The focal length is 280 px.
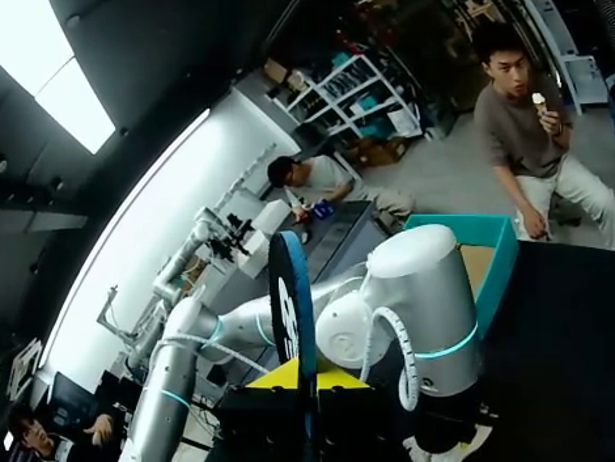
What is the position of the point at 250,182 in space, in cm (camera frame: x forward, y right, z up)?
(423.8, -89.3, 77.2)

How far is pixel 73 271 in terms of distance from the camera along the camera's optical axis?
137.71 inches

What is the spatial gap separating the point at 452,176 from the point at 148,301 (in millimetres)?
4742

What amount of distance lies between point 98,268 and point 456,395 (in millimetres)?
5071

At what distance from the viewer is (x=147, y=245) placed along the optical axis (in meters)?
4.006

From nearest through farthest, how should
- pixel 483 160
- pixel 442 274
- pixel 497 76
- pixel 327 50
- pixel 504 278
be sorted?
pixel 442 274 → pixel 504 278 → pixel 497 76 → pixel 483 160 → pixel 327 50

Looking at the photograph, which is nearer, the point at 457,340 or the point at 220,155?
the point at 457,340

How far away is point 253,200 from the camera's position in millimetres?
4186

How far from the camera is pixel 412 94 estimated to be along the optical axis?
2989mm

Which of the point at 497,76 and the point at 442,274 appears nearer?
the point at 442,274

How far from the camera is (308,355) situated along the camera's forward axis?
96 mm

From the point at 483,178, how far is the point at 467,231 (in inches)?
69.77

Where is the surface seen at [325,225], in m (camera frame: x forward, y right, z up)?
(1.750, 0.112, 0.034)

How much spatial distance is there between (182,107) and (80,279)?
3459 mm

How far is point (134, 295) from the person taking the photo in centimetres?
390.3

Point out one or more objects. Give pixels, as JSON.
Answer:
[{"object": "insole", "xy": [291, 308]}]

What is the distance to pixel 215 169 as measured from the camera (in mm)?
4412

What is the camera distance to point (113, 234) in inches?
148.66
